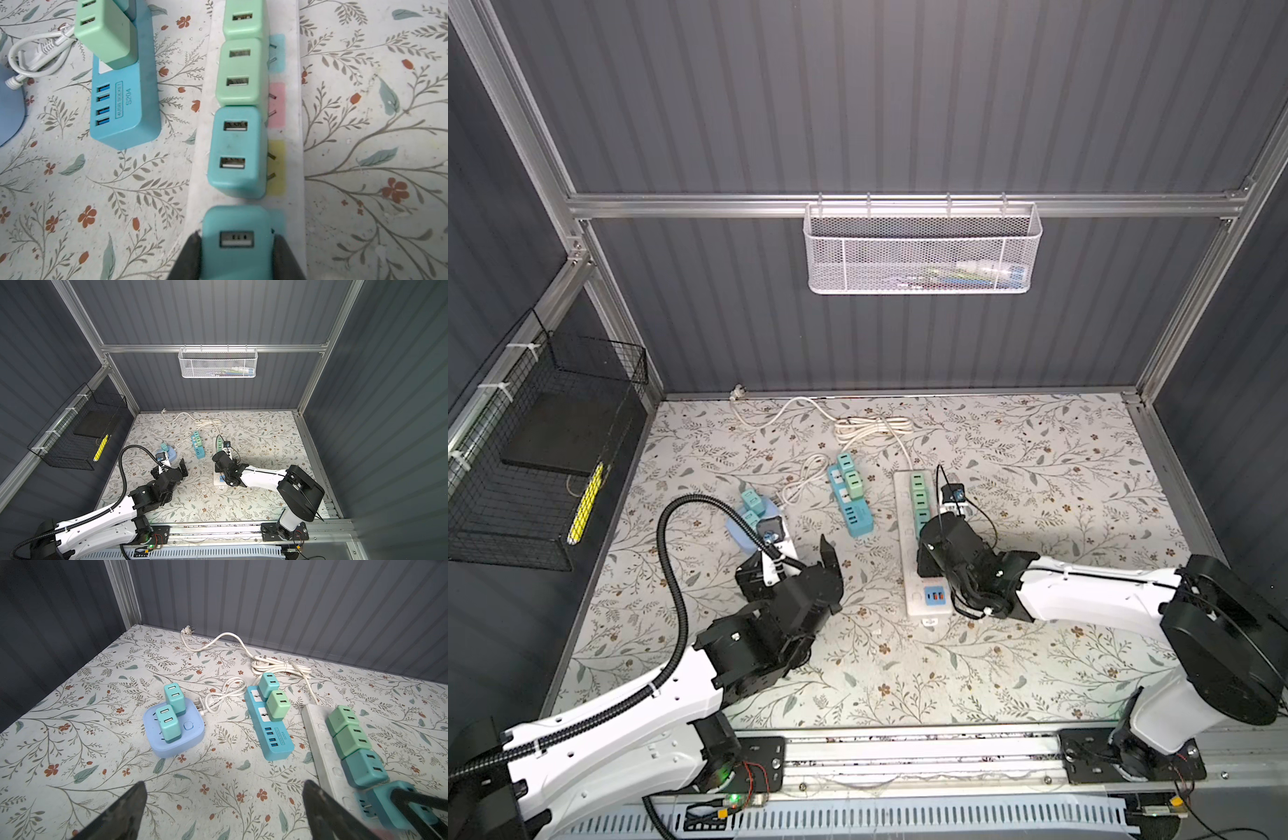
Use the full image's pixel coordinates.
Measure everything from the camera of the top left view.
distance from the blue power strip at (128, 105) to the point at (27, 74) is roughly 0.15 m
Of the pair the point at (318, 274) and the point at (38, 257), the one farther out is the point at (38, 257).
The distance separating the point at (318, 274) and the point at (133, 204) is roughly 0.15 m.
